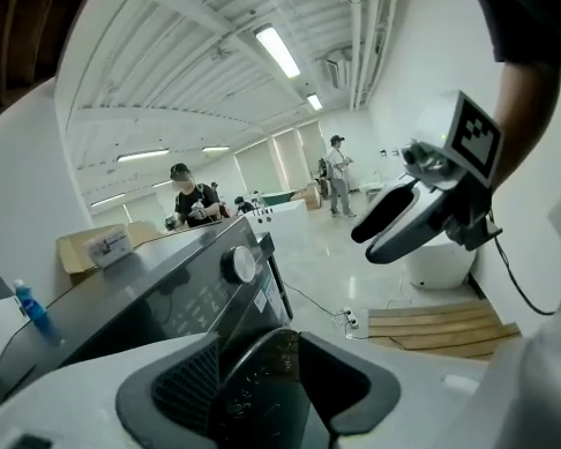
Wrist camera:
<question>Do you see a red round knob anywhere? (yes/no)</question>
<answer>No</answer>
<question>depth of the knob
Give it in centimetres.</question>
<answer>Relative to the camera, the knob sits at a depth of 28 cm.</answer>
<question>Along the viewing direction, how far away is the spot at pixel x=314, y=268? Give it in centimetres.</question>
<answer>The spot at pixel x=314, y=268 has a depth from the camera of 223 cm.</answer>
